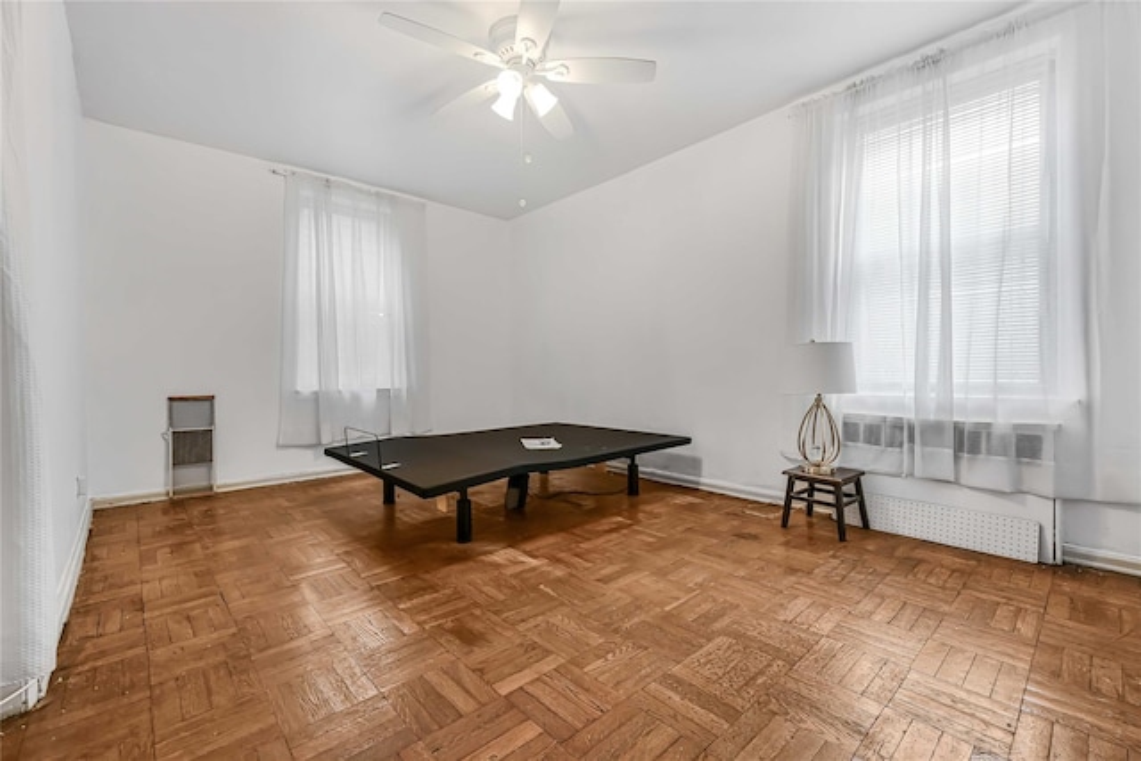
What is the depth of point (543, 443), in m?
3.326
